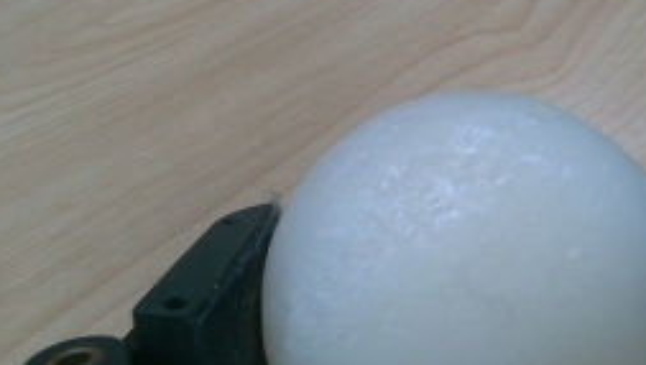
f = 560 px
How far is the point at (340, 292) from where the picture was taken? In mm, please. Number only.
74
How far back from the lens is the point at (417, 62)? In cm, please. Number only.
22.3
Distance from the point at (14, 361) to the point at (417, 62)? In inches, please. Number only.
7.0
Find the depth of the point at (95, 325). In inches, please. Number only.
7.8
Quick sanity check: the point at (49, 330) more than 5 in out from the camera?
yes
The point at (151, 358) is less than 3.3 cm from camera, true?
no
